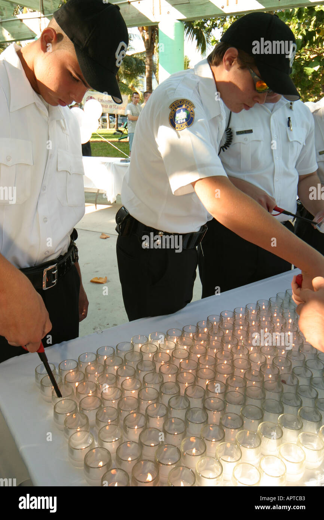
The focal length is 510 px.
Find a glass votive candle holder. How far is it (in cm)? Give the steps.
Position in the image: (79, 446)
Endpoints: (74, 466), (85, 430)
Size in the image = √((85 - 74)² + (466 - 430)²) = 38 px
Physical size ≈ 7.4 cm
Depth = focal length × physical size / size in the image = 510 × 7.4 / 38 = 99.3 cm
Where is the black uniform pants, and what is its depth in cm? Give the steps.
Position in the image: (234, 260)
Endpoints: (198, 259), (290, 264)
Size in the image = √((290 - 198)² + (264 - 259)²) = 92 px
Physical size ≈ 34.0 cm
Depth = focal length × physical size / size in the image = 510 × 34.0 / 92 = 188.5 cm
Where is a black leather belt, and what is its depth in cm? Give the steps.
Position in the image: (142, 230)
Endpoints: (116, 221), (201, 240)
Size in the image = √((201 - 116)² + (240 - 221)²) = 87 px
Physical size ≈ 28.3 cm
Depth = focal length × physical size / size in the image = 510 × 28.3 / 87 = 165.9 cm
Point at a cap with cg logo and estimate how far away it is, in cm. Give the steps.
Position in the image: (267, 49)
Endpoints: (244, 15), (298, 98)
Size in the image = √((298 - 244)² + (98 - 15)²) = 99 px
Physical size ≈ 27.3 cm
Depth = focal length × physical size / size in the image = 510 × 27.3 / 99 = 140.6 cm
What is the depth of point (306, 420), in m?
1.074
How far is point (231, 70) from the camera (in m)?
1.437
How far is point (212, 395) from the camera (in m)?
1.127
